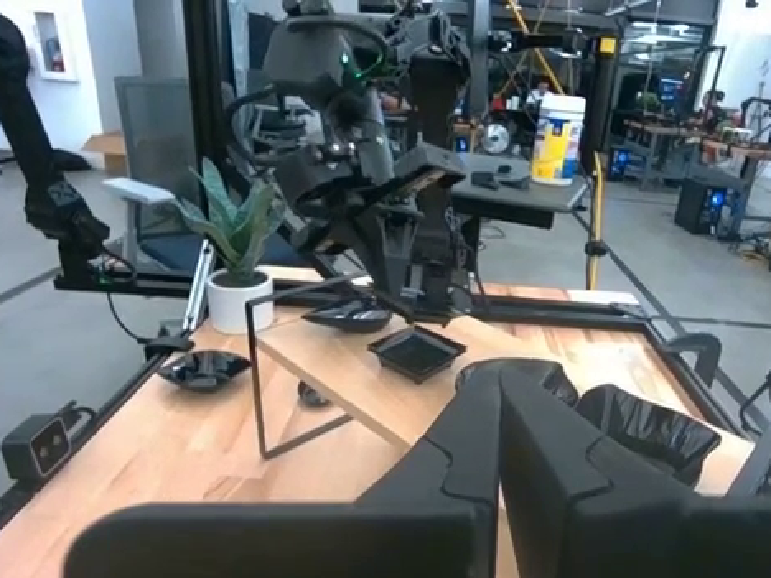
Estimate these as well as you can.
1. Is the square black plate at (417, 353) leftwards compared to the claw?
yes
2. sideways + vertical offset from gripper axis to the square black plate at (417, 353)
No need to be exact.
left: 38 mm, down: 146 mm
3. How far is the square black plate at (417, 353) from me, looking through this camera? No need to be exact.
about 455 mm
